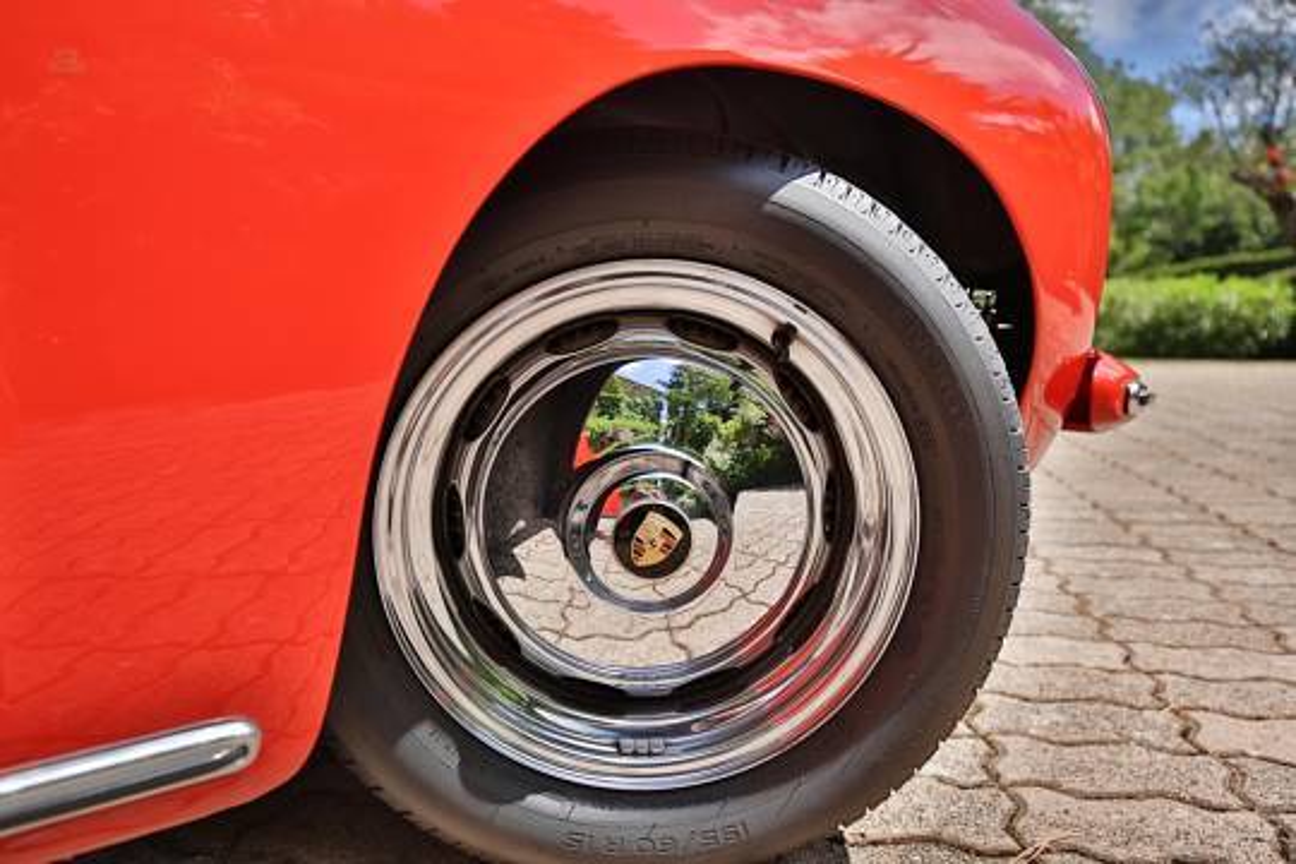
Prompt: Order the chrome wheel rim at column 656, row 534 and the paving stone at column 1114, row 771 by distance to the camera: which is closest?
Response: chrome wheel rim

Prompt: What depth does the camera see the wheel trim ring at column 769, row 702 at in m? Round it. Digits only.
Response: 1.16

Prompt: From where this photo was taken, how far away is the hubcap center cap at column 646, row 526 in m? Round it. Digits only.
Response: 1.16

Prompt: Tell me the distance from the viewpoint to the wheel arch at column 836, row 147. Answer in m. Round it. Digits only.
Response: 1.30

Prompt: Compute the depth of point column 246, row 78 in camera coordinates. Answer in m. Round it. Digits only.
Response: 0.95

Prompt: quick q: point column 243, row 495 under 1.7m from the cam?
Response: yes

Prompt: Can you tell how far point column 234, row 714 is from the camera in m? Round it. Digits only.
Response: 1.03

